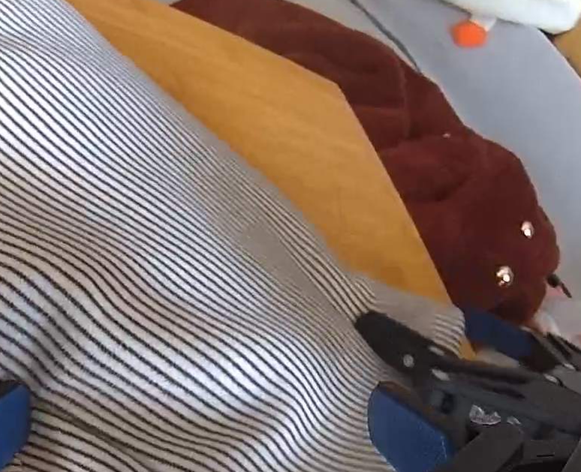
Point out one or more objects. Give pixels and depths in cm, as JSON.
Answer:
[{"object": "grey sofa", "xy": [495, 71], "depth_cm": 108.9}]

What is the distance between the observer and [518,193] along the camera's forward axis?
563 millimetres

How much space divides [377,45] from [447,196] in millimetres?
264

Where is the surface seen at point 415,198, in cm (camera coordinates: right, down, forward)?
(11.1, -3.3, 49.0)

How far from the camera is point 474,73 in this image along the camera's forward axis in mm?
1116

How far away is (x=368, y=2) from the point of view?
1296 millimetres

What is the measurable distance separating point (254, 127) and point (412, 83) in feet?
1.581

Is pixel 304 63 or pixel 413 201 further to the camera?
pixel 304 63

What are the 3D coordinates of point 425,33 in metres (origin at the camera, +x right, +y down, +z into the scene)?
(0.316, -0.451, 1.191)

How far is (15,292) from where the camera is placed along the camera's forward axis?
13.2 centimetres

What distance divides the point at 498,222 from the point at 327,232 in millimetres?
251

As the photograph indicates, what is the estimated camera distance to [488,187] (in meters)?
0.526

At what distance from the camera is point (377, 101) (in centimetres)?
65.1

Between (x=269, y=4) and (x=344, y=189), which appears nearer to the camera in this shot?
(x=344, y=189)

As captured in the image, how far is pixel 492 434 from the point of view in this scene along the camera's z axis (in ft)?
0.309

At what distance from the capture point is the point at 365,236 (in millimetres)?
375

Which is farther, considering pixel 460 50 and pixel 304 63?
pixel 460 50

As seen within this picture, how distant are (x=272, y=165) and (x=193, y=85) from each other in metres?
0.070
